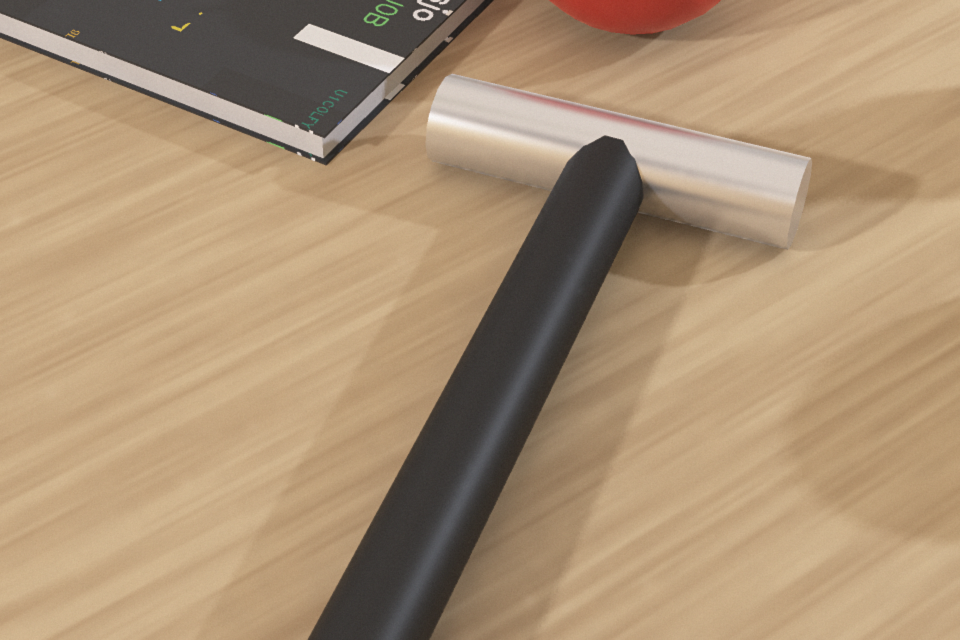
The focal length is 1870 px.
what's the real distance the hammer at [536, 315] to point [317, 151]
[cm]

about 11.6cm

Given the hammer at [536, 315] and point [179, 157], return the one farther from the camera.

point [179, 157]

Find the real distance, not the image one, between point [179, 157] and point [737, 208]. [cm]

about 17.0cm

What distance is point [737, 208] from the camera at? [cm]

about 52.9cm

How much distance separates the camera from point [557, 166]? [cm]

about 54.2cm

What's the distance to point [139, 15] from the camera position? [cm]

about 60.3cm

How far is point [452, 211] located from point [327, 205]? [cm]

about 3.7cm

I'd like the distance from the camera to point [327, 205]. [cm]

about 55.4cm

